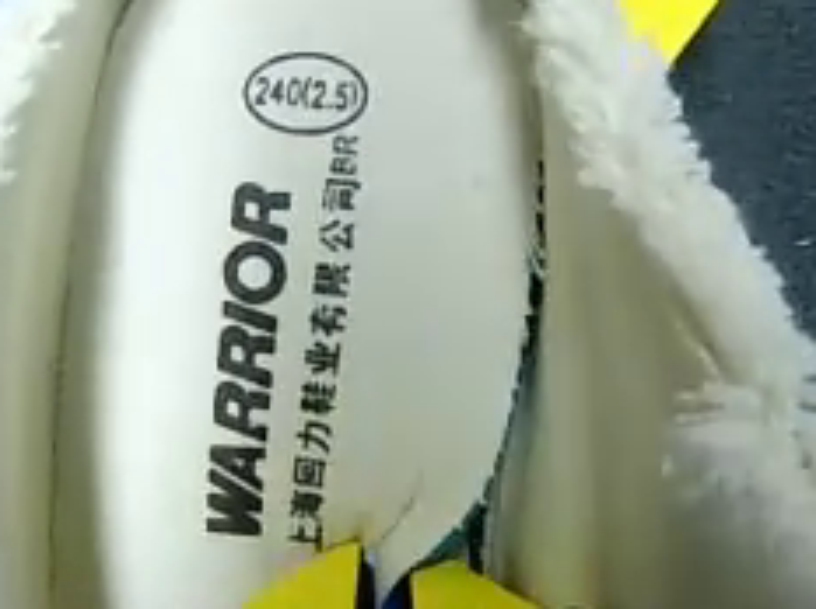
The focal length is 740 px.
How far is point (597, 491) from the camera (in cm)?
8.5
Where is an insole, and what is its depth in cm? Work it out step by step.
Location: (306, 211)
Edge pixels: (71, 307), (520, 353)
Size in pixels = sqrt((520 - 71)**2 + (353 - 307)**2) = 451 px
Actual size ~ 6.3 cm
Depth = focal length * actual size / size in pixels = 740 * 6.3 / 451 = 10.3 cm
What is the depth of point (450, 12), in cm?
9.9
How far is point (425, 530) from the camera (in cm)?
10.0
